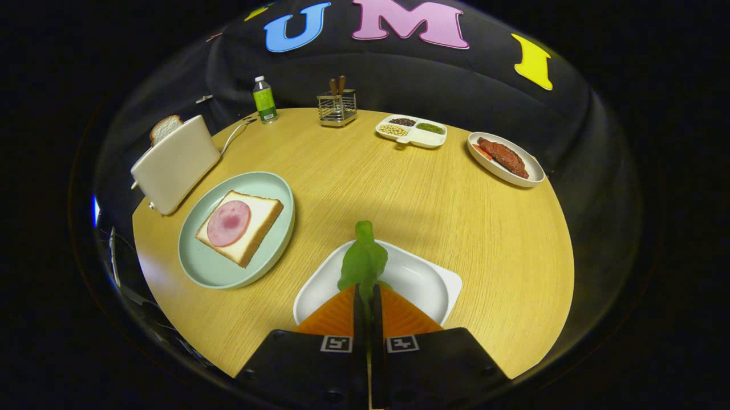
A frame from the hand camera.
nearer the camera? the spot at pixel column 473, row 115 or the spot at pixel column 276, row 300
=> The spot at pixel column 276, row 300.
Find the distance between the spot at pixel column 374, row 189 and the camera. Round it. Say it as you would aloud.
=> Twenty-eight centimetres.
Please give distance of the spot at pixel column 473, row 115 from the bread at column 240, row 226. Round it. Say it as you would aloud.
=> Sixty-seven centimetres.
does the white tray at column 433, row 284 sit further than 40 centimetres away from the lens
=> Nope.
How much further from the camera does the bread at column 240, row 226 appear to be than the spot at pixel column 438, row 309? Round it. Say it as you would aloud.
=> Four centimetres.
What's the range from the camera to the spot at pixel column 507, row 165? Round it. Say it as you would aloud.
=> Thirty-one centimetres.
How far is the spot at pixel column 331, row 205 from where the picture was taken? Round it. Say it as you would aloud.
=> Twenty-six centimetres.
What's the as-the-crow-flies distance from the white tray at column 433, row 284 to the spot at pixel column 276, row 300? Round it. Say it as you would aloud.
=> Seventeen centimetres.
